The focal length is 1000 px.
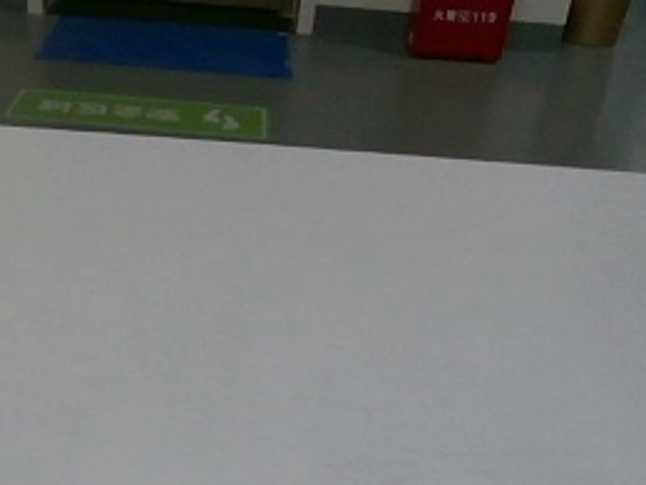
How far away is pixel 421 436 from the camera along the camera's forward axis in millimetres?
425

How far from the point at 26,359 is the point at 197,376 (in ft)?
0.261

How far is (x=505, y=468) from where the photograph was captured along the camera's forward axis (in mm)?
411

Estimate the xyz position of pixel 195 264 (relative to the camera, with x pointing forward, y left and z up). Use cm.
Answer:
(55.0, 7.1, -1.2)

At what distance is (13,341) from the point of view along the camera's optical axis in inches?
17.79

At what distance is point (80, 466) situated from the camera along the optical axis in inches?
14.60

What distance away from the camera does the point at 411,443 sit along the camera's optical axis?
41.8cm

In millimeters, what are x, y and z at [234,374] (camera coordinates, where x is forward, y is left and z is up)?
(450, 40, -60)

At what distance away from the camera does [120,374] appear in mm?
437

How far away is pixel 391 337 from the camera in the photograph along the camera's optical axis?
50.3cm

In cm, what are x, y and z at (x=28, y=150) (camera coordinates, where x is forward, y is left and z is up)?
(68.2, 20.5, 6.5)

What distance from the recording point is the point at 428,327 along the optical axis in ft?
1.703

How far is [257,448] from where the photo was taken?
399mm

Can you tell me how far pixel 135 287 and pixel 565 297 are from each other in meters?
0.235
